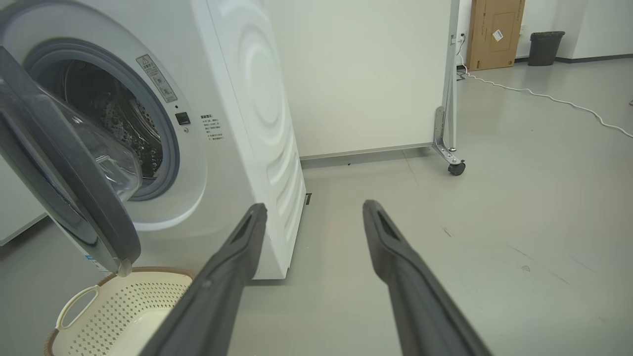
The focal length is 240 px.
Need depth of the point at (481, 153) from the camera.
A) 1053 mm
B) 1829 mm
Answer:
A)
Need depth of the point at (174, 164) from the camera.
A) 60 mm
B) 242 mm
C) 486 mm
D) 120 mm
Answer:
C)
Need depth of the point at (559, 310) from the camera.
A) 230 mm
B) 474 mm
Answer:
B)
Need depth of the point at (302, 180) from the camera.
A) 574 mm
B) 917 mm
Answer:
B)
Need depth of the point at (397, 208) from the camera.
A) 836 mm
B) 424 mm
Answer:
A)
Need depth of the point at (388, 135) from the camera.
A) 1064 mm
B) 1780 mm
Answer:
A)
